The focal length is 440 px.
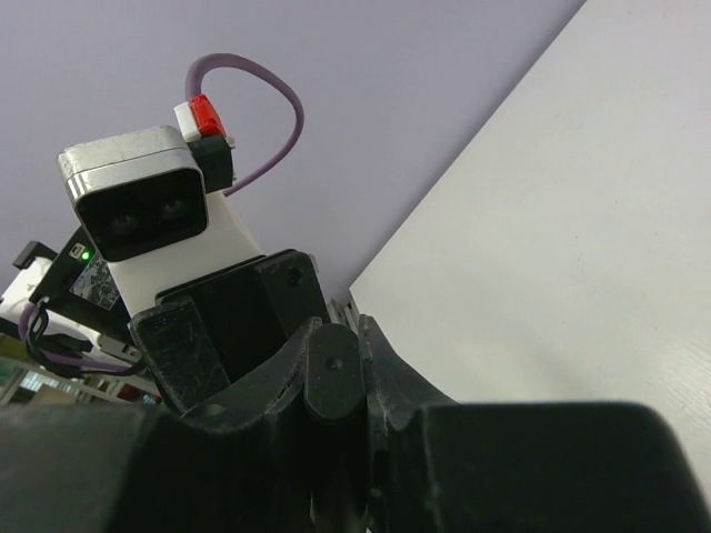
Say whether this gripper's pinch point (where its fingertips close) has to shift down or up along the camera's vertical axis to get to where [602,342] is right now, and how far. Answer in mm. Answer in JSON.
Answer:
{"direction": "down", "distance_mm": 43}

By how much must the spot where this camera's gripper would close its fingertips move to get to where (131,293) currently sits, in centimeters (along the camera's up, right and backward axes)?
(0.9, -8.6, -2.8)

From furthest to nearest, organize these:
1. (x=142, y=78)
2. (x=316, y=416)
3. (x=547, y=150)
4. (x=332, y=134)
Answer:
1. (x=332, y=134)
2. (x=142, y=78)
3. (x=547, y=150)
4. (x=316, y=416)

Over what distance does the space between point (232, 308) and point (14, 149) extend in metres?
0.620

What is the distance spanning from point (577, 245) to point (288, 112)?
1.498ft

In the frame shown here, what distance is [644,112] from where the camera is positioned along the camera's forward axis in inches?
18.35

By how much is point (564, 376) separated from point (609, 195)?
7.72 inches

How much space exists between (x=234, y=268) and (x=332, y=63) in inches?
22.14

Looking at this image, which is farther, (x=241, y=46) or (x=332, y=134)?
(x=332, y=134)

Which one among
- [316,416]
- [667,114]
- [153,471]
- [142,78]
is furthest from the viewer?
[142,78]

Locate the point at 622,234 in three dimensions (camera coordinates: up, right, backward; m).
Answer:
(0.033, 0.251, -0.411)

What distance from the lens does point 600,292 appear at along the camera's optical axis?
39.8 centimetres

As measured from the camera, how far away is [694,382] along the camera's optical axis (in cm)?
30.5

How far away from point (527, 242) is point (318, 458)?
0.463 meters

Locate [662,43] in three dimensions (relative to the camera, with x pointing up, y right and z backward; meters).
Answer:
(0.259, 0.350, -0.498)

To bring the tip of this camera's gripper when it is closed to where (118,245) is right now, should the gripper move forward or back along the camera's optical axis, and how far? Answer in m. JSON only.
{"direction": "forward", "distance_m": 0.019}

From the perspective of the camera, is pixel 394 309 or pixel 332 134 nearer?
pixel 394 309

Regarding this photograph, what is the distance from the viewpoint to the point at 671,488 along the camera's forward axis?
3.0cm

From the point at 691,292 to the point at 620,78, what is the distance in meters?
0.316

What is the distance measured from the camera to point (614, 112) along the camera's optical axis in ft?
1.646

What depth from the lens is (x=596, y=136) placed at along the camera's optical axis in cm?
50.6

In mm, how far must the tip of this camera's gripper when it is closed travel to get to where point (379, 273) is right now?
588

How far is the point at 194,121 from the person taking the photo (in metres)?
0.180

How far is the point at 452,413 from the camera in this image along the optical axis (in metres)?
0.033

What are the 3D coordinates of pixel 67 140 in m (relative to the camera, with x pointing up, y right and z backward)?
(0.181, -0.407, -0.609)

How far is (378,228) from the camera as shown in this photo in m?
0.796

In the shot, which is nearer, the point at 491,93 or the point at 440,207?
the point at 440,207
